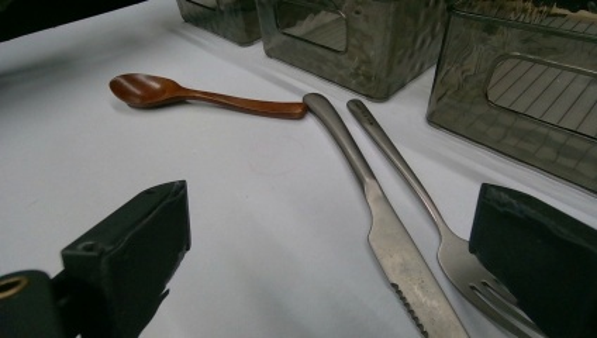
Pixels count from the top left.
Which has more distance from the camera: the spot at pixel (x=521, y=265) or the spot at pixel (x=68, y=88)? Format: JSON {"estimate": "spot at pixel (x=68, y=88)"}
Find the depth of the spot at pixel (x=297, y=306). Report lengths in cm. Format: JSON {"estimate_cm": 13.8}
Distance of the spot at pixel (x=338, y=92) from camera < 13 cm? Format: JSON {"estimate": false}
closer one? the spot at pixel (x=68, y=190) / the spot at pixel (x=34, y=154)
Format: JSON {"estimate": "spot at pixel (x=68, y=190)"}
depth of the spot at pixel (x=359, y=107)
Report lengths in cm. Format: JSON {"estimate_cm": 23.0}
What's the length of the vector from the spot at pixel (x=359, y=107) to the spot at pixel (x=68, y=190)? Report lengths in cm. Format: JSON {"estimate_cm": 21.4}
